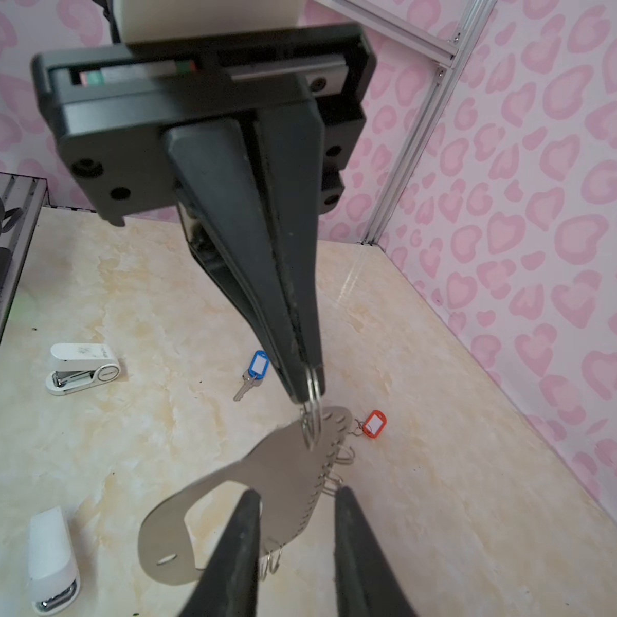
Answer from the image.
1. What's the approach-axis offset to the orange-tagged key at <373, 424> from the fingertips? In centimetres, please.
27.5 centimeters
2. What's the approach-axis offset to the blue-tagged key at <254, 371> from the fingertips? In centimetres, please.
30.3 centimeters
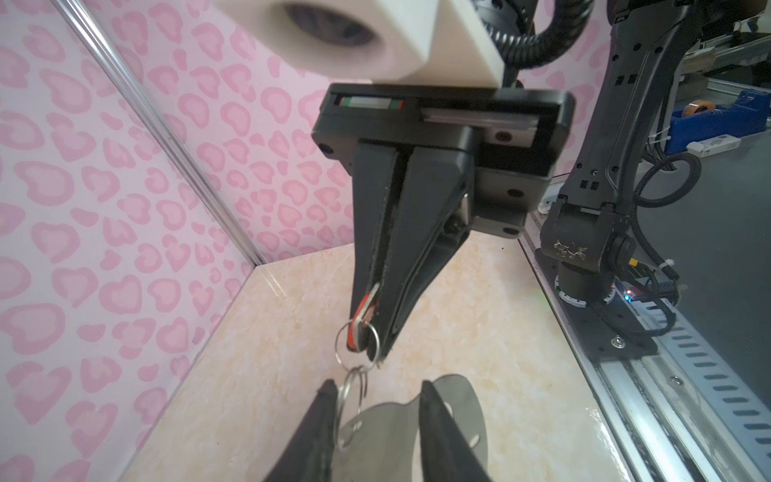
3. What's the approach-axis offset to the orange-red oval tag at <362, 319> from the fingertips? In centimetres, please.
1.8 centimeters
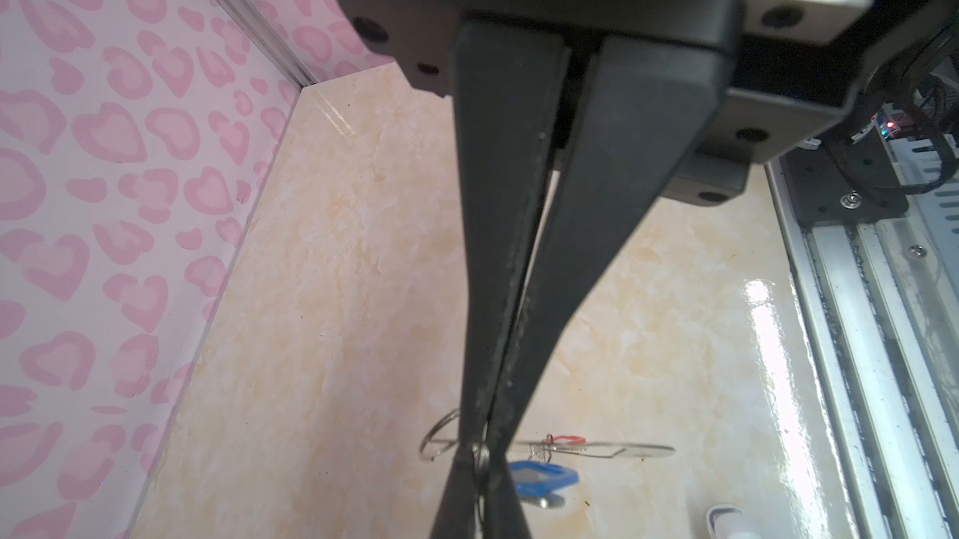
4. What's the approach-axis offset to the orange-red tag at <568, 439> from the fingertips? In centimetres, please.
15.5 centimeters
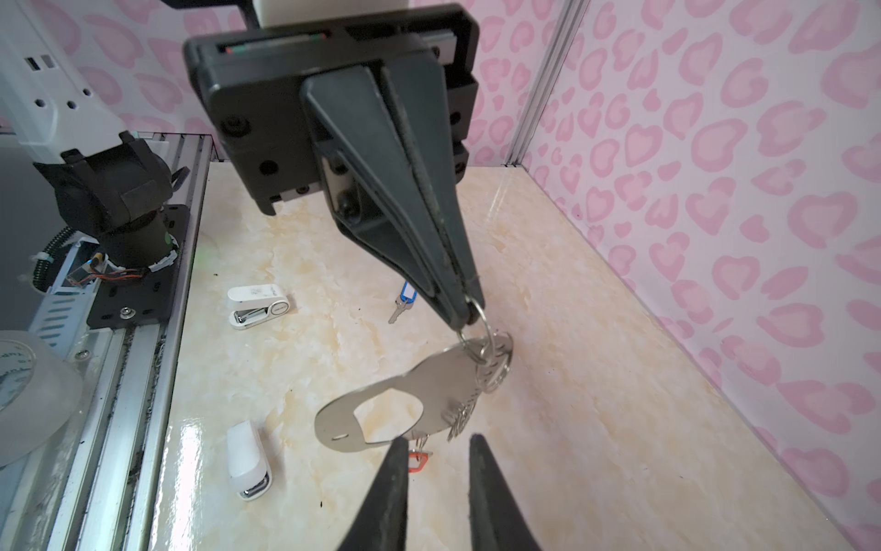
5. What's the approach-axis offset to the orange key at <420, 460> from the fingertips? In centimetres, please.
14.8 centimeters
